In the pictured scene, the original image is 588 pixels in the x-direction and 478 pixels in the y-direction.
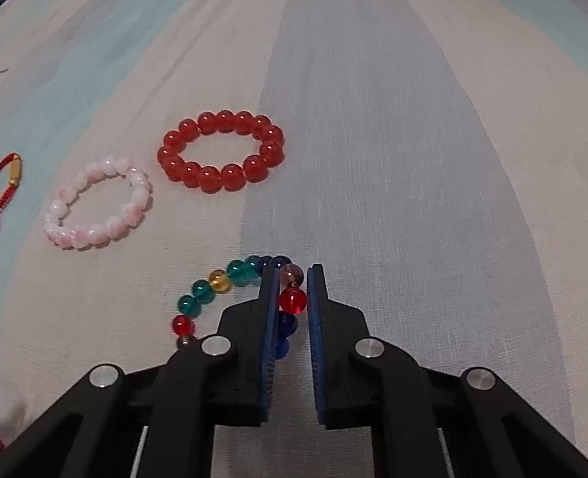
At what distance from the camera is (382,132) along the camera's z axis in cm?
20.8

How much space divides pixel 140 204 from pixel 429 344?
0.164 metres

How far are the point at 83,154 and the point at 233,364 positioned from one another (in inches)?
8.98

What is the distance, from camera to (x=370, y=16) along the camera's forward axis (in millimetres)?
308

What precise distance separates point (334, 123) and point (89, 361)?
19.6 centimetres

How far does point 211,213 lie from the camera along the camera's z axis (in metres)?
0.190

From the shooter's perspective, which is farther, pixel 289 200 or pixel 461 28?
pixel 461 28

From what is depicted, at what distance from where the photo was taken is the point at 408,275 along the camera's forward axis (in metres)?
0.158

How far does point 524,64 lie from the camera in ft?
0.777

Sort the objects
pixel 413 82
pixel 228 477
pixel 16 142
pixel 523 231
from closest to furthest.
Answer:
1. pixel 228 477
2. pixel 523 231
3. pixel 413 82
4. pixel 16 142

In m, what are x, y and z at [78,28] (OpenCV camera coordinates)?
(-0.353, -0.324, 0.430)

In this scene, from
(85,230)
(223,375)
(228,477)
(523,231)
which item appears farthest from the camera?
(85,230)

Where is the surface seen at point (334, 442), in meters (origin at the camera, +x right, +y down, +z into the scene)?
(0.016, 0.081, 0.126)

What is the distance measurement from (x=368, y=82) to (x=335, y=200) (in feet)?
0.362

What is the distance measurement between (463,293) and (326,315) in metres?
0.085

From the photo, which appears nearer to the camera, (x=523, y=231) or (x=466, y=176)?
(x=523, y=231)

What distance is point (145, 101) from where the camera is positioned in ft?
0.858

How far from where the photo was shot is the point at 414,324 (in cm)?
14.6

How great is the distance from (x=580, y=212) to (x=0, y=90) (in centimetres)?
65.3

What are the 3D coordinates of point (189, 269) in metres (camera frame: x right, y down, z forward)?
(-0.051, 0.016, 0.172)

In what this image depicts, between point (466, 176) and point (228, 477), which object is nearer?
point (228, 477)

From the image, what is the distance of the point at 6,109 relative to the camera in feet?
1.027

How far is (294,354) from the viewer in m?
0.146
